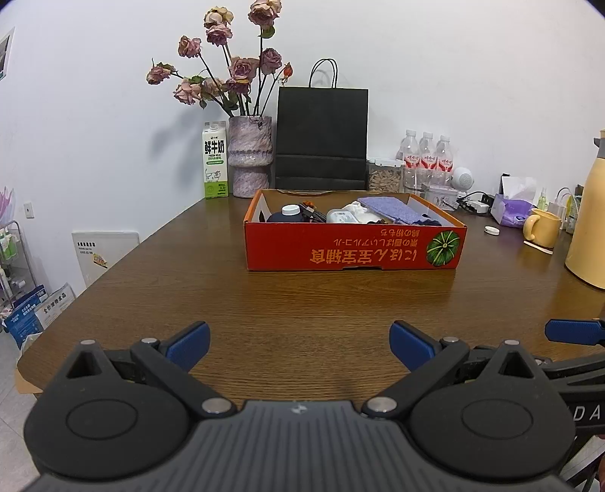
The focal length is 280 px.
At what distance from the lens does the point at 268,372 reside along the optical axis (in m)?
0.229

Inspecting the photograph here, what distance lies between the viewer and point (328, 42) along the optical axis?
71.1 centimetres

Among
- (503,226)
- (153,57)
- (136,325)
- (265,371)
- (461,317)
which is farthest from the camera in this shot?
(153,57)

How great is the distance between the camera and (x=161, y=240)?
50.6 cm

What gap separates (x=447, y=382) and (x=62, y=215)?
151.5 centimetres

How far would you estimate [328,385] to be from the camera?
21.6 centimetres

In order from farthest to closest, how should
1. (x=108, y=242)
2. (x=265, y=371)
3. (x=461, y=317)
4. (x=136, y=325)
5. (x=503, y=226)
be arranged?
(x=108, y=242) → (x=503, y=226) → (x=461, y=317) → (x=136, y=325) → (x=265, y=371)

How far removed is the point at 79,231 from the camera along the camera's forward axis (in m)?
1.008

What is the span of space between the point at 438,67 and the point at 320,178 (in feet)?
1.893

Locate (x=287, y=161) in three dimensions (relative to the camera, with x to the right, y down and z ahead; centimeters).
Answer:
(-3.7, -26.0, 77.1)

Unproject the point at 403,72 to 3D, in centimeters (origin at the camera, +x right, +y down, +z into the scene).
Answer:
(33.3, -58.3, 73.2)

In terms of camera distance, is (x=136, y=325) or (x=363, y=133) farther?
(x=363, y=133)

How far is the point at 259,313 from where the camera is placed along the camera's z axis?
1.010ft

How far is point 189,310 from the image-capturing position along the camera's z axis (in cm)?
30.7

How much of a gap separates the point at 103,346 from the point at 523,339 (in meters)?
0.471

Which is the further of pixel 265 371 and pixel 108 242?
pixel 108 242

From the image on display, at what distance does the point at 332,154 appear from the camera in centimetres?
75.6

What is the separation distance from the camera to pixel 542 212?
534 mm

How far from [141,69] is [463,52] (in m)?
1.148

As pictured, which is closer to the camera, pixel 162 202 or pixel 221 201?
pixel 221 201

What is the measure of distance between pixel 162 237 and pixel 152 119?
23.63 inches

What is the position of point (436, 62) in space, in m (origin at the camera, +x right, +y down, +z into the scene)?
(0.453, -0.637, 0.702)

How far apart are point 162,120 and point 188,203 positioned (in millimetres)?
324
